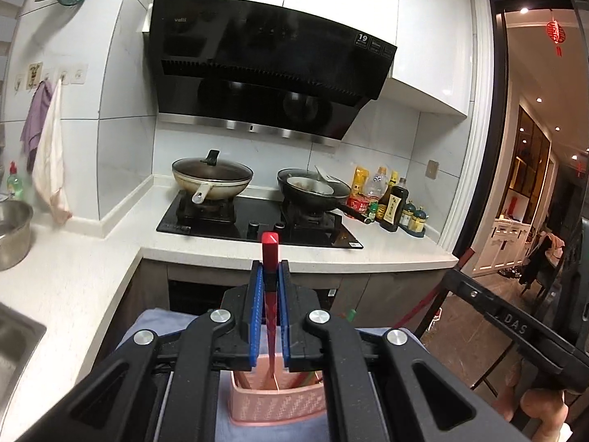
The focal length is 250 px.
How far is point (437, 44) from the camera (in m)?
0.764
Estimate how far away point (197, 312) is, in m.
0.802
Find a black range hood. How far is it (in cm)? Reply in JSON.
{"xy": [236, 64], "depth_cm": 79.0}
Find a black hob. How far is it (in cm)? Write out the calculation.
Location: (239, 219)
Endpoints: (166, 211), (347, 229)
Apparent span = sqrt((347 - 166)^2 + (229 - 211)^2) = 182 px
Actual span ≈ 75.3 cm
Depth = focal length * actual span / apparent span = 250 * 75.3 / 182 = 103.4 cm
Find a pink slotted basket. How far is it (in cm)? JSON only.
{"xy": [284, 405], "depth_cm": 27.5}
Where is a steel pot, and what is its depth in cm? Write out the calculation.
Location: (211, 178)
Endpoints: (207, 155), (221, 199)
Apparent span = sqrt((221 - 207)^2 + (199 - 155)^2) = 46 px
Actual span ≈ 17.3 cm
Depth = focal length * actual span / apparent span = 250 * 17.3 / 46 = 94.0 cm
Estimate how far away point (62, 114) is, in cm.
50.7
